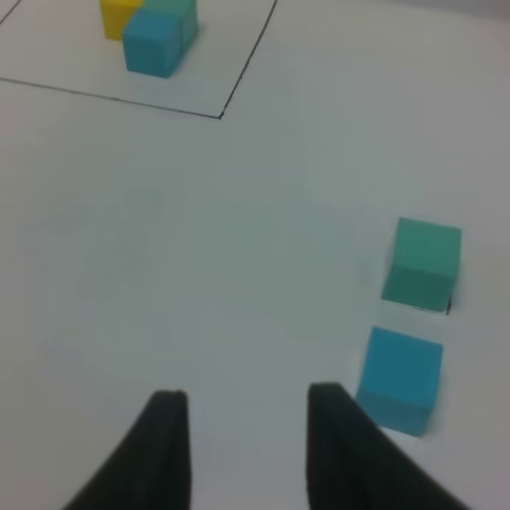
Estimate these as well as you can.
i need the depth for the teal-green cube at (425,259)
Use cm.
Around 39 centimeters.
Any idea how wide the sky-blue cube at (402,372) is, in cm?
Just about 4 centimeters.
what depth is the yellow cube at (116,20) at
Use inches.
22 inches from the camera.
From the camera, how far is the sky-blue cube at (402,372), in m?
Roughly 0.34 meters.
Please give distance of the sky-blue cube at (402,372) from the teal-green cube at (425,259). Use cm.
They're about 8 centimeters apart.
